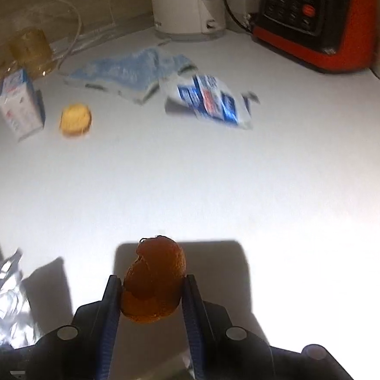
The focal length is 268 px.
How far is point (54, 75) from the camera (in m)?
0.432
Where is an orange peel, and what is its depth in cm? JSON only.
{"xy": [154, 282], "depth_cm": 11.1}
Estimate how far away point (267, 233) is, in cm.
19.3
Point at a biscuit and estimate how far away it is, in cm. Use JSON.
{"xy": [75, 119], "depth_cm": 30.4}
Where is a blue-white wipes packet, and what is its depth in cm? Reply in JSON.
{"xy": [209, 100], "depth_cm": 26.9}
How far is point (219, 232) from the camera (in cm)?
20.1
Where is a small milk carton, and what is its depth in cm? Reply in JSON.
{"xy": [21, 104], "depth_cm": 28.5}
